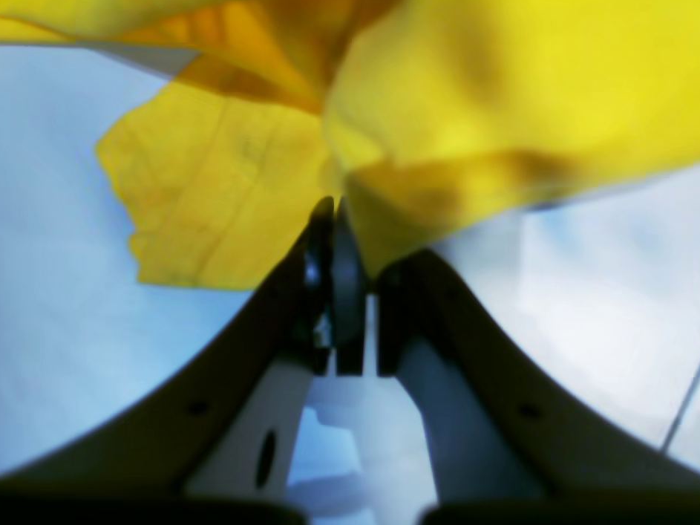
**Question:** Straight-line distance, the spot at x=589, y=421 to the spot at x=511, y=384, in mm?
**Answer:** 11 mm

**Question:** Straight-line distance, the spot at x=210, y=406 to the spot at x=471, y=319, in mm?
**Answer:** 47 mm

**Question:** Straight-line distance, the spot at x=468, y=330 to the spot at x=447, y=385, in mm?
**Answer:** 10 mm

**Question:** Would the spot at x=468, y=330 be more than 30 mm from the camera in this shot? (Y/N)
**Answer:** Y

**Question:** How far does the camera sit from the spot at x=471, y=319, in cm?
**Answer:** 7.6 cm

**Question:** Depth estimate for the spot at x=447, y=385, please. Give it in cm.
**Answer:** 7.0 cm

